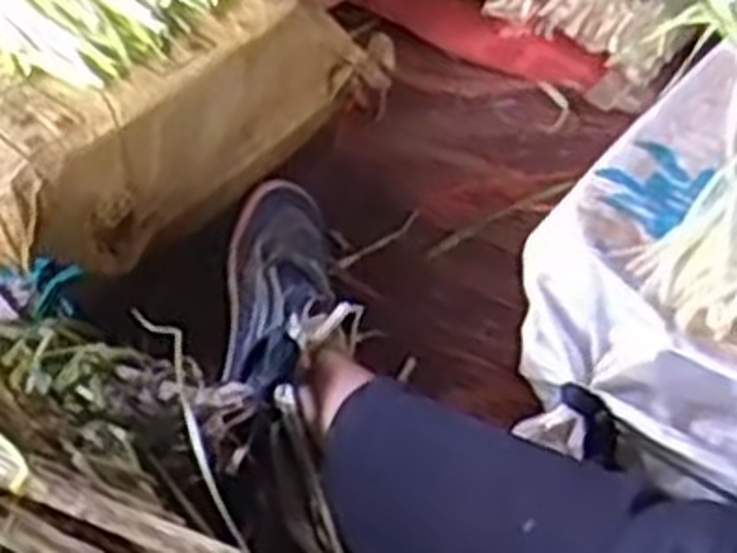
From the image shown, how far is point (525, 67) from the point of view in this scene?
131.7cm

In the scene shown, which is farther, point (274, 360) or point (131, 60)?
point (131, 60)

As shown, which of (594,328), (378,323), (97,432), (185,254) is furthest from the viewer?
(185,254)

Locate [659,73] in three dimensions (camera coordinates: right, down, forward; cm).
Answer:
(28.7, -20.2, 129.4)

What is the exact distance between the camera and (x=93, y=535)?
0.536m

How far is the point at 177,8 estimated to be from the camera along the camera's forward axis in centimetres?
99.0

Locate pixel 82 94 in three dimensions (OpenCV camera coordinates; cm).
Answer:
(-21.0, -13.4, 91.4)

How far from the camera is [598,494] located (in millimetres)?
659

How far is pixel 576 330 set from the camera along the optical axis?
0.889 m

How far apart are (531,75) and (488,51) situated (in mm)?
64

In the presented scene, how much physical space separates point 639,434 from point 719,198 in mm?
168

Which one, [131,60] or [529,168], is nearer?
[131,60]

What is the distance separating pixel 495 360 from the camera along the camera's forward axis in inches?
39.58

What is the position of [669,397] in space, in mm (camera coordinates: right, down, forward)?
(196, 79, 864)

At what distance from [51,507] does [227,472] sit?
27.3 cm

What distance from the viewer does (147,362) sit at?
85.4cm

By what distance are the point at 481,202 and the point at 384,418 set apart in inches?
14.55

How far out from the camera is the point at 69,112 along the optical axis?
901 mm

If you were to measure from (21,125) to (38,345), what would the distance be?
0.535 ft

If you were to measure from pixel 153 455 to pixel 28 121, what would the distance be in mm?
266

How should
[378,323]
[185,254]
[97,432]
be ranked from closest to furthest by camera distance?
[97,432] → [378,323] → [185,254]

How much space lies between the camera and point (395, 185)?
1.156 meters
